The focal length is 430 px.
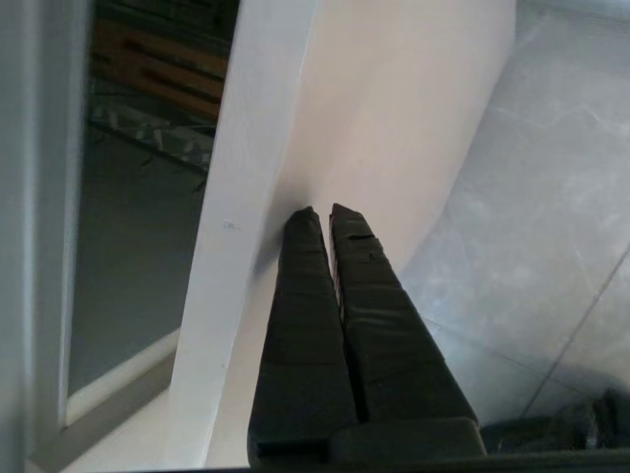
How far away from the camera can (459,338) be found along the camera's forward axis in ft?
2.99

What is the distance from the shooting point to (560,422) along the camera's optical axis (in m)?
0.68

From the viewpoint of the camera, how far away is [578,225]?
0.76m

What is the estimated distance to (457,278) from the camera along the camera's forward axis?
0.88 metres

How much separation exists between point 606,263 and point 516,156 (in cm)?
24.2

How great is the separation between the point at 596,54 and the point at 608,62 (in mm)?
21

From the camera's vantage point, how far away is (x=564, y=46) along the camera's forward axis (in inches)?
27.62

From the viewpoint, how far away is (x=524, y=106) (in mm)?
745

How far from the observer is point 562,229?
0.78 meters

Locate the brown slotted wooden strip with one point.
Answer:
[163, 72]

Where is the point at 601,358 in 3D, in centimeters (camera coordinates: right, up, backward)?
(53.2, -22.8, -81.1)

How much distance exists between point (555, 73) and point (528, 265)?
1.101ft

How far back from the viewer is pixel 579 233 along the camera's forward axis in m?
0.77

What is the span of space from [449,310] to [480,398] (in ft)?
0.69

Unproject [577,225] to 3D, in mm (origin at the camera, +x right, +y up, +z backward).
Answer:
(456, 18, -764)
